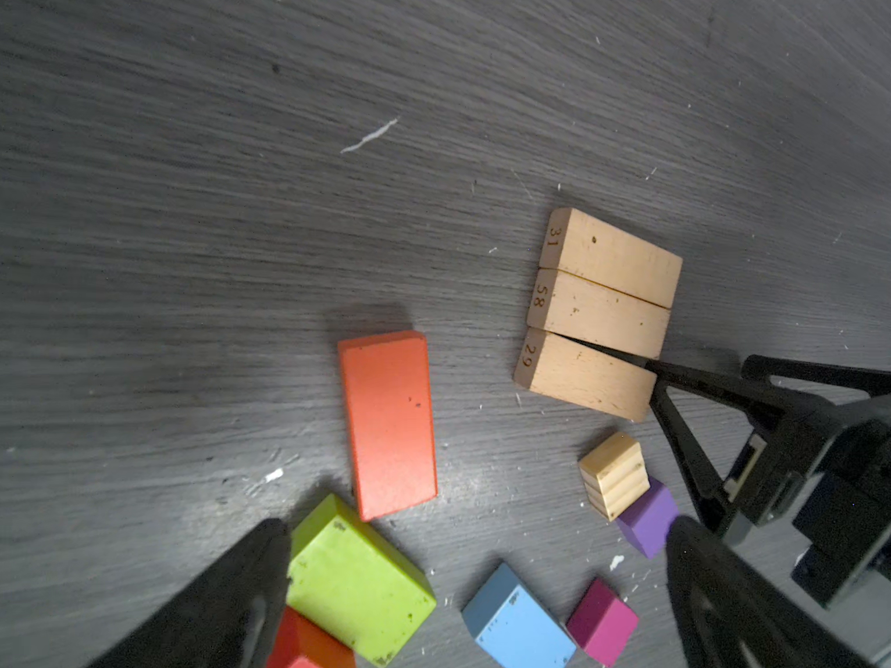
> Trimming the image upward from its lower edge, which of the green block near (360, 589) or the orange block near (387, 383) is the first to be trimmed off? Format: JSON
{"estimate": "the green block"}
> In pixel coordinates with the origin at the top-left and y increasing downward, which has the smaller y value: the orange block near (387, 383) or the green block near (360, 589)? Format: JSON
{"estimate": "the orange block"}
> In a nearest-first ordering of the orange block near (387, 383) and the purple cube near (651, 514) by distance from the camera, would placing the purple cube near (651, 514) first be wrong or correct? Format: JSON
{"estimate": "wrong"}
> After a left-right flip of the image, is the purple cube near (651, 514) to the left or right of the green block near (360, 589)? Format: JSON
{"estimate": "left"}
> Suppose a depth sensor read the purple cube near (651, 514) as exactly as far away as the orange block near (387, 383), and the reading for the orange block near (387, 383) was accurate. Was the reading for the purple cube near (651, 514) too low or too high? Format: JSON
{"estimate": "too low"}
> Should the camera pan left to bring the purple cube near (651, 514) to the centre of the shot? Format: JSON
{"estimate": "no"}
